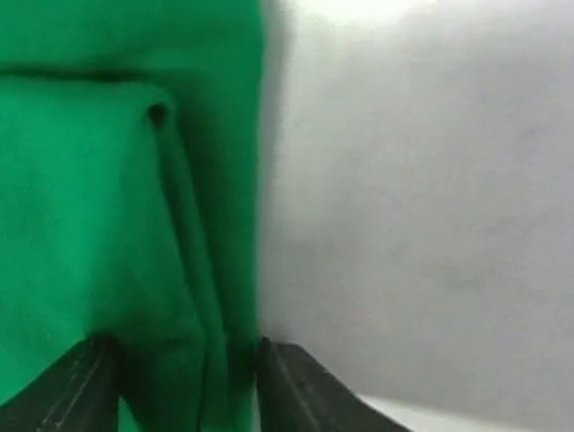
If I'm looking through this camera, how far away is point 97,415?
It's 115 mm away.
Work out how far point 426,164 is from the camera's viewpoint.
123 mm.
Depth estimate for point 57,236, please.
I'd say 124 mm.
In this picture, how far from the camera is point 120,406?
Its depth is about 138 mm.
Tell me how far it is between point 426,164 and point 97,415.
Estimated: 66 mm.
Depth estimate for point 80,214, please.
About 119 mm.
